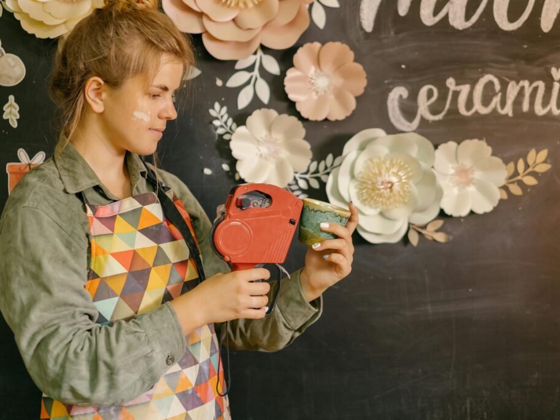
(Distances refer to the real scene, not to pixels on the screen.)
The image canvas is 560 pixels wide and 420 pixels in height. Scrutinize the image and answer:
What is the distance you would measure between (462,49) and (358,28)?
0.94 ft

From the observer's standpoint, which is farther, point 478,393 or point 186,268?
point 478,393

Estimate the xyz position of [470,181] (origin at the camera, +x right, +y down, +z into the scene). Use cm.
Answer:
(52, -8, 146)

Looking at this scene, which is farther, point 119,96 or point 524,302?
point 524,302

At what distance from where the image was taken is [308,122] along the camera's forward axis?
1.44m

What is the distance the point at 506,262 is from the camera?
150cm

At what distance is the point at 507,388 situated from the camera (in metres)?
1.52

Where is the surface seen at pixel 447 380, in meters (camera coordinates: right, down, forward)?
(0.47, 0.48, 1.50)

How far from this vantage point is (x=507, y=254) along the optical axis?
1502 mm

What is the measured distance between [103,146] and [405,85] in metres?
0.84

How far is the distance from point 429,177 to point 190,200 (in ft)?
2.14

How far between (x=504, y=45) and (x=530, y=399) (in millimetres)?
988

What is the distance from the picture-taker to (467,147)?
144cm

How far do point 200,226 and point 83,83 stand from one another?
0.37 metres

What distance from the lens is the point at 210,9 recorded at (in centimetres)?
130

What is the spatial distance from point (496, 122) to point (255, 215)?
0.89 metres

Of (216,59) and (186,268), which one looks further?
(216,59)

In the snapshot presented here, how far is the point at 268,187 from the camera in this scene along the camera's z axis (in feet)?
3.01

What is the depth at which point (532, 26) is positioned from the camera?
1437 mm

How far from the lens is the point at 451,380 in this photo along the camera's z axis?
1.51m

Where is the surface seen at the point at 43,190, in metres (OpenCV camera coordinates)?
(-0.37, -0.03, 0.84)
